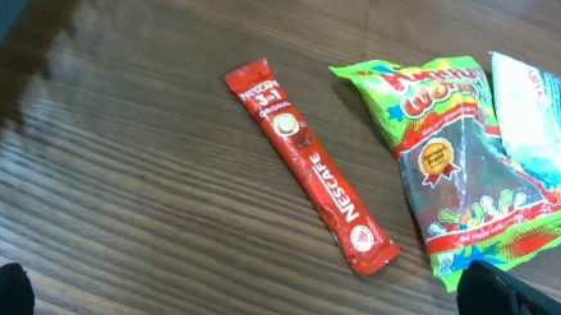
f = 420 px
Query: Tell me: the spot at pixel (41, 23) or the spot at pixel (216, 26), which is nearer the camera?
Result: The spot at pixel (41, 23)
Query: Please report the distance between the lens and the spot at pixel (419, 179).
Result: Approx. 28.2 centimeters
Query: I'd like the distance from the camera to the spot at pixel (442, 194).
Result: Approx. 26.3 centimeters
